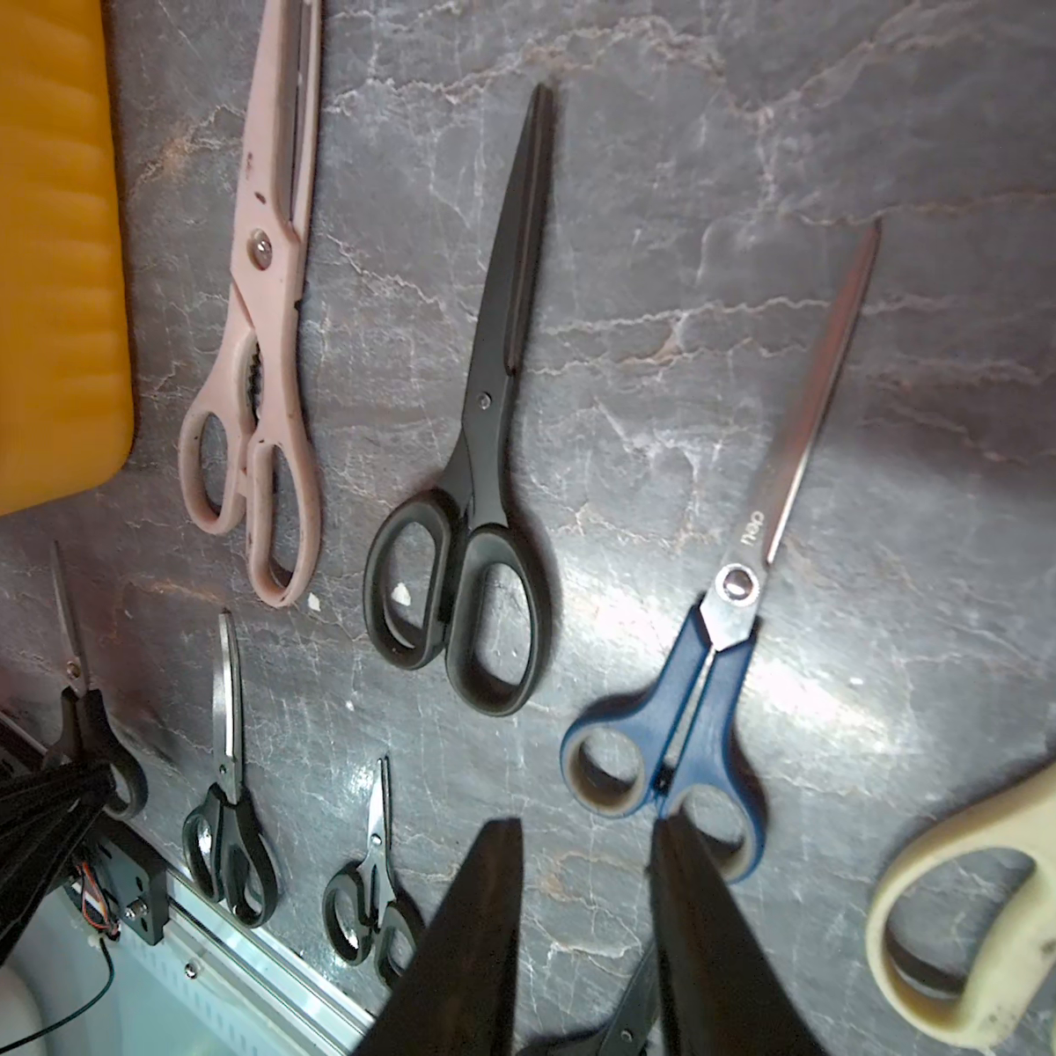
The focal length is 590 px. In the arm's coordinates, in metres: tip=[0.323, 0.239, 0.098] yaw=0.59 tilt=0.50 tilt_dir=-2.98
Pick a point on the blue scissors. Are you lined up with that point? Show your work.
Blue scissors: at (720, 628)
Spot straight below the gripper: (709, 645)
Gap right in the image ≈ 0.002 m
Gap up in the image ≈ 0.005 m
Image right, in the arm's axes = (cos(yaw), sin(yaw)) = (cos(0.59), sin(0.59)) = (0.831, 0.556)
Image up, in the arm's axes = (-sin(yaw), cos(yaw)) = (-0.556, 0.831)
Move = gap right × image right + gap up × image up = 0.002 × (0.831, 0.556) + 0.005 × (-0.556, 0.831) = (-0.001, 0.005) m
New position = tip + move = (0.323, 0.239) + (-0.001, 0.005) = (0.322, 0.244) m
Length of the move = √((-0.001)² + 0.005²) = 0.005 m
Lined up (within 0.02 m)? 0.005 < 0.02, so yes
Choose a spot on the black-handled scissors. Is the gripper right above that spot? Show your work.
Black-handled scissors: at (456, 511)
Spot straight below the gripper: (709, 645)
Gap right in the image ≈ -0.084 m
Gap up in the image ≈ 0.026 m
Image right, in the arm's axes = (cos(yaw), sin(yaw)) = (cos(0.59), sin(0.59)) = (0.831, 0.556)
Image up, in the arm's axes = (-sin(yaw), cos(yaw)) = (-0.556, 0.831)
Move = gap right × image right + gap up × image up = -0.084 × (0.831, 0.556) + 0.026 × (-0.556, 0.831) = (-0.084, -0.025) m
New position = tip + move = (0.323, 0.239) + (-0.084, -0.025) = (0.239, 0.214) m
Length of the move = √((-0.084)² + (-0.025)²) = 0.088 m
Lined up (within 0.02 m)? 0.088 ≥ 0.02, so no
